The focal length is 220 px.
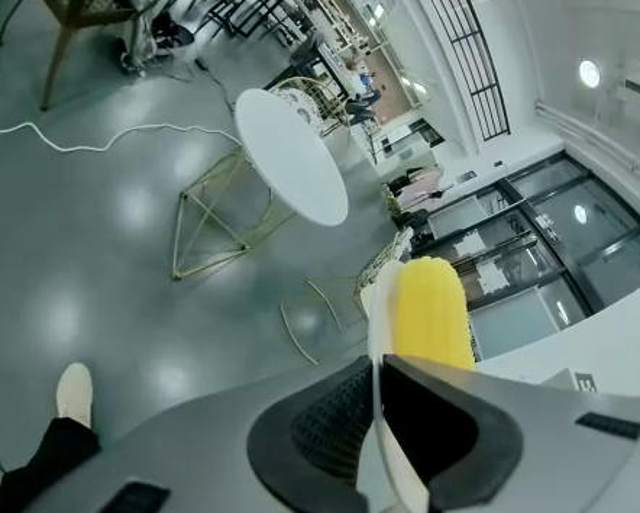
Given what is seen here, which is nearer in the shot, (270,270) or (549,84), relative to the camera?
(270,270)

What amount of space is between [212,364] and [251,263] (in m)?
0.551

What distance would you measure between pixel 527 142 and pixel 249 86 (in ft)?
18.835

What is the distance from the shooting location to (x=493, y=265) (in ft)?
10.085

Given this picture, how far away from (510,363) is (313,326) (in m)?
2.691

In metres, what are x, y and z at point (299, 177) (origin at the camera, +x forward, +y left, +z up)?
(0.612, 0.065, 0.222)

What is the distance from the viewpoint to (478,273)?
3.212 m

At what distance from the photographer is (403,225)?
4.557 metres

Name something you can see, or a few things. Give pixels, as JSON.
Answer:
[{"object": "plate", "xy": [384, 325]}, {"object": "corn", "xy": [430, 309]}]

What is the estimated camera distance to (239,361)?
0.914 meters

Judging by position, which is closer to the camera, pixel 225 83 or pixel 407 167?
pixel 225 83

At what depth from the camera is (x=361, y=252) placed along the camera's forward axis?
250.0 cm

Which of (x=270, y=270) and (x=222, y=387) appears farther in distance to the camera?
(x=270, y=270)

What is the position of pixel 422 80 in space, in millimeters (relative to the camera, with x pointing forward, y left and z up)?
(4454, -2485, 4788)

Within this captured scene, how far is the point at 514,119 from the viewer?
3.484m

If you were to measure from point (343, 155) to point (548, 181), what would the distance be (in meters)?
4.371

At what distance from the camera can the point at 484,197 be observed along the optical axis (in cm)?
384.0

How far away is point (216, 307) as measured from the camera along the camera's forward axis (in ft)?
3.110
